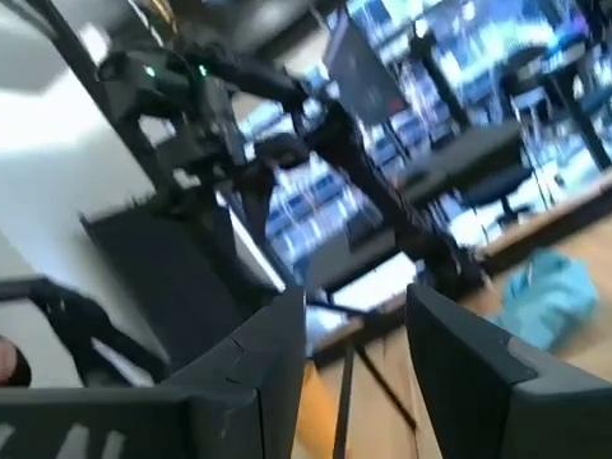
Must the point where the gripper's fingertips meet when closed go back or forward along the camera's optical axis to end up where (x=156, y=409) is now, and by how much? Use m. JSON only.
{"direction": "back", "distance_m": 0.074}

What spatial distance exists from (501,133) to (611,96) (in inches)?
103.38

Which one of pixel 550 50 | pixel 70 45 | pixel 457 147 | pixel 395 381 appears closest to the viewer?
pixel 395 381

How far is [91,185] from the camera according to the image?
11.586 feet

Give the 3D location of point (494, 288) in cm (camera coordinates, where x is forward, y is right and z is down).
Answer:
(72.1, 33.6, 10.6)

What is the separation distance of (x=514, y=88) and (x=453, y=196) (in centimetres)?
258.2

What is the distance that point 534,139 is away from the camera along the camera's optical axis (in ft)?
10.657

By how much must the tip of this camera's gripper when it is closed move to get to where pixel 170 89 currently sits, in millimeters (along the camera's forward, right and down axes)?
(301, -148, -156)

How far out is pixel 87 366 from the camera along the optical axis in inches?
104.28

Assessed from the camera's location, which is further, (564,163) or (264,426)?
(564,163)

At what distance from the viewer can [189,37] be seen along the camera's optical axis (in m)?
0.441

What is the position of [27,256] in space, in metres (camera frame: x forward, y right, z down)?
(2.688, -1.778, 0.175)

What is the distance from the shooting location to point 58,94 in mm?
3627

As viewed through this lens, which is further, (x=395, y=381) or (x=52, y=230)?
(x=52, y=230)

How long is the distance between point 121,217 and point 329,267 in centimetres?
246.0

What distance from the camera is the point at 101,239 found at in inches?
124.82

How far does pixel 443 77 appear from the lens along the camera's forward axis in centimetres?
145.3

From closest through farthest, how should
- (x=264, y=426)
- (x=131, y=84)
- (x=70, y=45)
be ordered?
(x=264, y=426) < (x=131, y=84) < (x=70, y=45)

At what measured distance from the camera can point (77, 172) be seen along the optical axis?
3.460 meters

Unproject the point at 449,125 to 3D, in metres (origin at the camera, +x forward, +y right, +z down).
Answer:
(1.531, 0.542, -0.391)

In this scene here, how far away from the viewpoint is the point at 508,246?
77.7 cm

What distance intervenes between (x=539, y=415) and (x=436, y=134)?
1.581 meters

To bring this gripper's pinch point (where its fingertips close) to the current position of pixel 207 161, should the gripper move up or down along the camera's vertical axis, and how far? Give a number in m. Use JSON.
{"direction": "up", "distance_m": 0.089}

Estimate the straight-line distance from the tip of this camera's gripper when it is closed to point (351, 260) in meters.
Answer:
1.107

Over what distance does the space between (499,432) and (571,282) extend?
0.535 m

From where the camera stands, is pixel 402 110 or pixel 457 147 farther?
pixel 457 147

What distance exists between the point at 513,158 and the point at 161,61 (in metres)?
0.961
